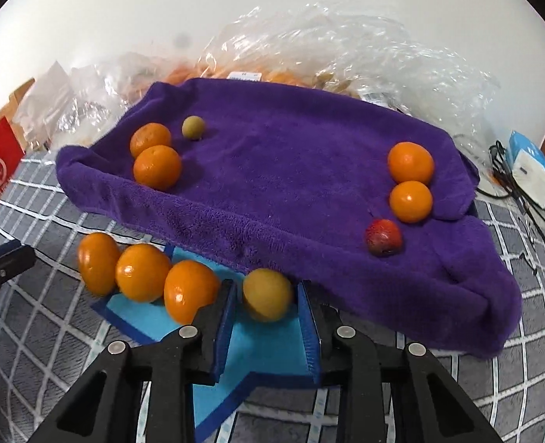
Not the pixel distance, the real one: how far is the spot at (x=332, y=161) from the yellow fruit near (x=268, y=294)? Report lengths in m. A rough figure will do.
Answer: 0.14 m
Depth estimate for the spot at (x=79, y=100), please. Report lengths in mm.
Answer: 239 mm
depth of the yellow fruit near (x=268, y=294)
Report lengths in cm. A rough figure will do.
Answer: 11 cm
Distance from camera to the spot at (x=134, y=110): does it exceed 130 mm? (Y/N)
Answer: Y
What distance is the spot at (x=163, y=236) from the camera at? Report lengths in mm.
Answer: 142 mm
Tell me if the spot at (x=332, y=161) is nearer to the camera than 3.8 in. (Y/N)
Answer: N
